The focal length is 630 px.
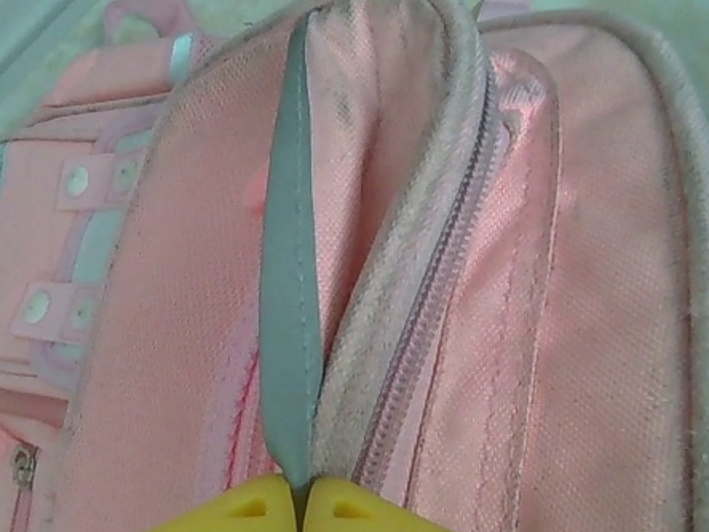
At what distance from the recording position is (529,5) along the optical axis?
0.376 meters

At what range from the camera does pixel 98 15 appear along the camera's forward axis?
0.425m

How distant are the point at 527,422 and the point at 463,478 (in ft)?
0.058

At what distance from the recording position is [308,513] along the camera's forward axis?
0.078 m

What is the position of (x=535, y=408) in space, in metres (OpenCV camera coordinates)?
(0.037, 0.030, 0.134)

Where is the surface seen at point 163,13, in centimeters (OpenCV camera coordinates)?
(-12.8, -17.0, 41.5)

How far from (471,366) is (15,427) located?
0.212 metres

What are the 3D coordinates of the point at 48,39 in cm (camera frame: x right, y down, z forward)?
(-21.5, -16.0, 42.6)

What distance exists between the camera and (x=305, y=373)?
9.8 centimetres

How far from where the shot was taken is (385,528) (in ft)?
0.246

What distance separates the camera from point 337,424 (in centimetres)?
9.9

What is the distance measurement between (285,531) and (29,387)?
23.5cm

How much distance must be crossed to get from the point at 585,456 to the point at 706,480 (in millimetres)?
21

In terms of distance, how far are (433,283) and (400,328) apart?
12 millimetres

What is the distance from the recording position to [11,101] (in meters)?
0.412

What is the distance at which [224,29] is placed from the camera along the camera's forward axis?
404 millimetres

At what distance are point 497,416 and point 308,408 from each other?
2.24 inches

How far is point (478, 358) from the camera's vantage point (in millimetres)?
142
